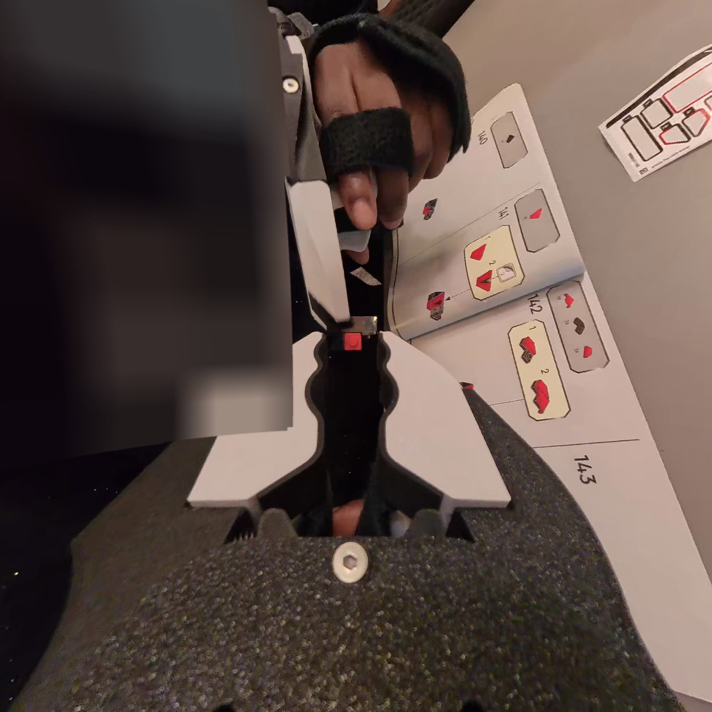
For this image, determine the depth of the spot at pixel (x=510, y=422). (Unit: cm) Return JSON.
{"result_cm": 17.8}
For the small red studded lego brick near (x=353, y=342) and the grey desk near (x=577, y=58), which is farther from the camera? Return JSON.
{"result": "grey desk"}
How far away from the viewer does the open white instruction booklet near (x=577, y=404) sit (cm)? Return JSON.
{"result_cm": 15.8}
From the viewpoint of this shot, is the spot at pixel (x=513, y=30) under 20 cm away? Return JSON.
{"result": false}
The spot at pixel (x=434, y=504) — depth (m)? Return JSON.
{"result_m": 0.064}
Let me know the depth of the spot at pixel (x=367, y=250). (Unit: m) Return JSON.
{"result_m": 0.194}
